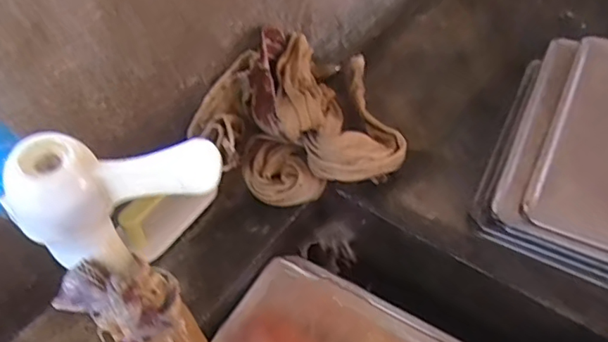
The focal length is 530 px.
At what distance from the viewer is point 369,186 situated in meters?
0.642

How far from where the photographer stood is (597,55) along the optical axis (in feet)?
2.337

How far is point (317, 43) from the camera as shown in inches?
30.26

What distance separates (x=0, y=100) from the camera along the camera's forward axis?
0.402 meters

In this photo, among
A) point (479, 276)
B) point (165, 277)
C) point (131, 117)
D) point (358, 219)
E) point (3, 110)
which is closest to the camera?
point (165, 277)

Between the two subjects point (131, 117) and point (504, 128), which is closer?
point (131, 117)

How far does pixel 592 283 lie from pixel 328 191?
301 millimetres

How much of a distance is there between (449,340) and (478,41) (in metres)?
0.491

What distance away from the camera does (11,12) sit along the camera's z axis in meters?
0.382

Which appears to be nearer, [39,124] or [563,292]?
[39,124]

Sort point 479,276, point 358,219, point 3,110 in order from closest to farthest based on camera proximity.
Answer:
point 3,110 → point 479,276 → point 358,219

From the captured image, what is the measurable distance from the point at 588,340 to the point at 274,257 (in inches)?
13.35

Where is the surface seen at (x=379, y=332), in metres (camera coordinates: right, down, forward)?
(0.080, 0.171, 0.564)

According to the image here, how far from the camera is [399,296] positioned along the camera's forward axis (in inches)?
26.40

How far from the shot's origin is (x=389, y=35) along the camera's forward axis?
34.17 inches

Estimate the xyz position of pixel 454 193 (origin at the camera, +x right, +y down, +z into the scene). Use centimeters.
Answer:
(18.2, 2.7, 64.5)

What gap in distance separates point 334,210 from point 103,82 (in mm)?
310

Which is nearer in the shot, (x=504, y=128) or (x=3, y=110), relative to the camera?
(x=3, y=110)

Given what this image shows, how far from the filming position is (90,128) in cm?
49.1

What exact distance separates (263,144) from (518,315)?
34.3cm

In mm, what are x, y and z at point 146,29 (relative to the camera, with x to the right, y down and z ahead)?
(-148, -132, 498)

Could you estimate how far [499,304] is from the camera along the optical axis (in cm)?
58.4

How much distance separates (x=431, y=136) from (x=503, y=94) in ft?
0.411
